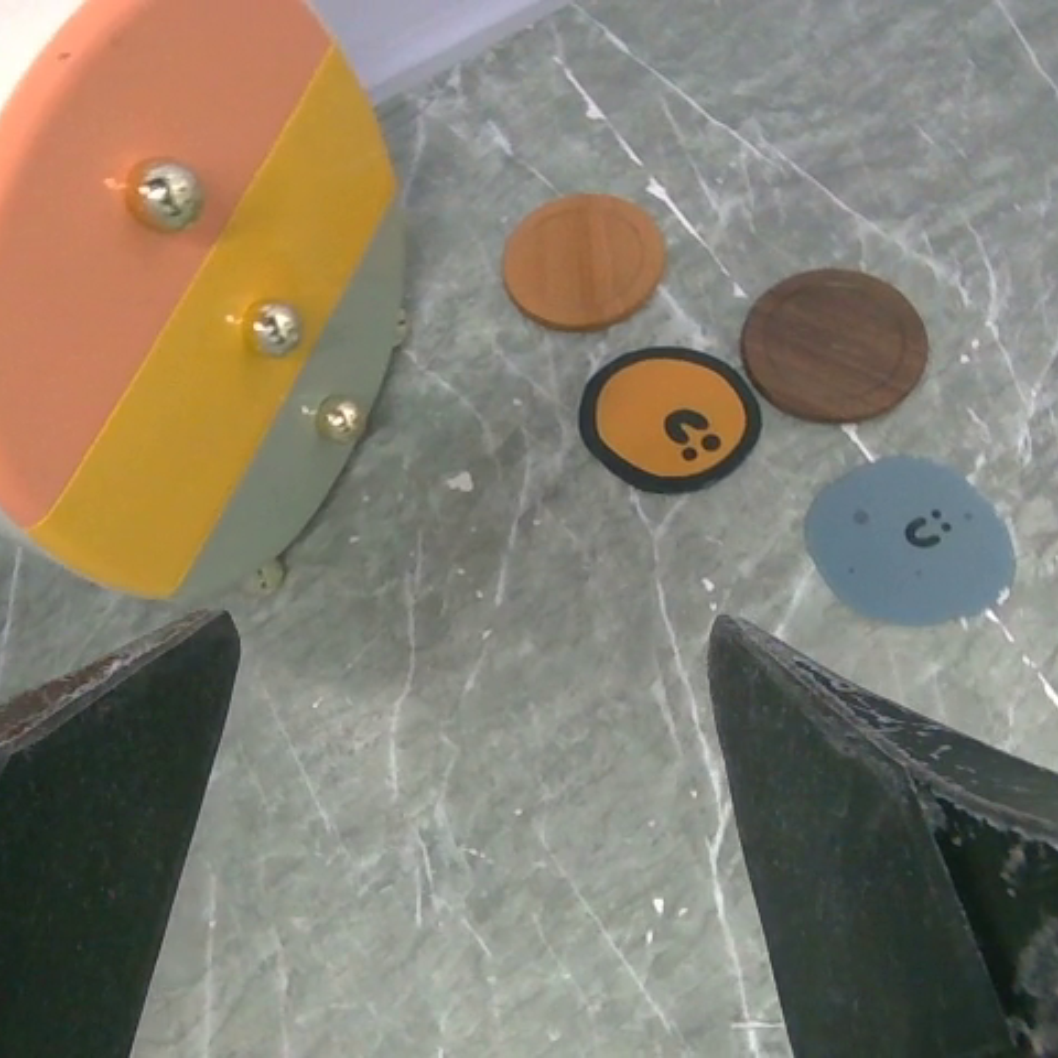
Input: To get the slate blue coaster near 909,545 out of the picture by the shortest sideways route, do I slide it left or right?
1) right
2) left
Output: 1)
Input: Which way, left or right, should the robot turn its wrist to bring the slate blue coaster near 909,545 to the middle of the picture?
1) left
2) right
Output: 2)
